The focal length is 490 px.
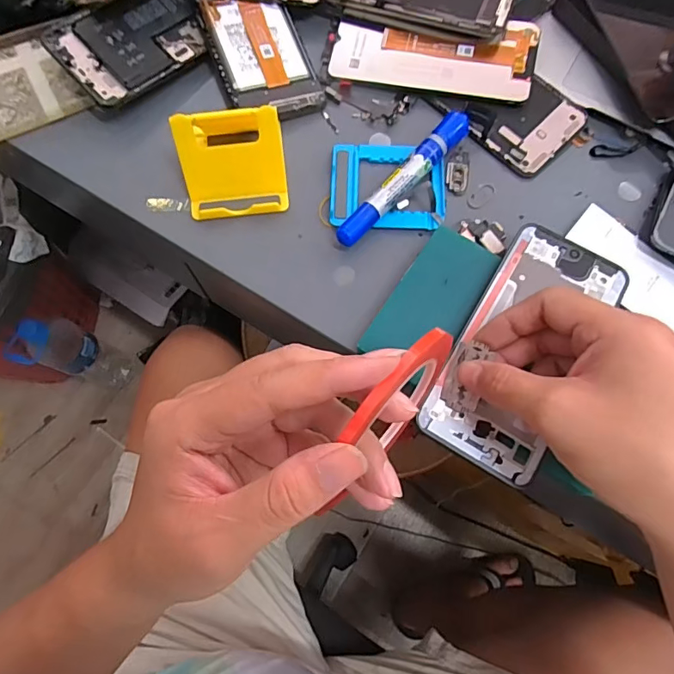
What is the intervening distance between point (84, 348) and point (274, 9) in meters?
0.68

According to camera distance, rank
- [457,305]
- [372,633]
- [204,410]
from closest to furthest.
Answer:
1. [204,410]
2. [457,305]
3. [372,633]

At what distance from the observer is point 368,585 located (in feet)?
3.06

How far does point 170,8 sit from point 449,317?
0.33m

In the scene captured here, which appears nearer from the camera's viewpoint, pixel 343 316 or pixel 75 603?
pixel 75 603

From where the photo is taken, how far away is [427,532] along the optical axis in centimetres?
97.1

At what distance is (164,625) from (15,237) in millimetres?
611

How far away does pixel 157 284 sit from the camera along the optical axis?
99.6 cm

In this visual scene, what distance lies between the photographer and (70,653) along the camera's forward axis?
24.5 centimetres

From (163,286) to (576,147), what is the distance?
0.82 meters

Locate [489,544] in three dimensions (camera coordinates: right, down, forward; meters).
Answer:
(0.298, 0.406, 0.951)

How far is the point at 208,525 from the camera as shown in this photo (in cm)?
19.2

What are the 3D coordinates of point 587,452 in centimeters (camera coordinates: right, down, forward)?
(11.0, 5.1, 21.3)

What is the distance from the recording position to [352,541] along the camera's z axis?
3.157 feet

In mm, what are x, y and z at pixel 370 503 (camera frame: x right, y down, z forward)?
(16, 82, 241)

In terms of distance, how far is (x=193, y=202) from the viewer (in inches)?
13.84

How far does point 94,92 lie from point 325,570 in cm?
80.2

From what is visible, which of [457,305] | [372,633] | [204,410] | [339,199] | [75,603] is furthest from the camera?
[372,633]

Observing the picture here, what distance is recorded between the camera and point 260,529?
0.19m

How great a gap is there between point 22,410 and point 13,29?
85.7cm

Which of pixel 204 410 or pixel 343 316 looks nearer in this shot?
pixel 204 410

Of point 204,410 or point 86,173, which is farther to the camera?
point 86,173

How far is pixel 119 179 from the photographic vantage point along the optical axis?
37.6 cm
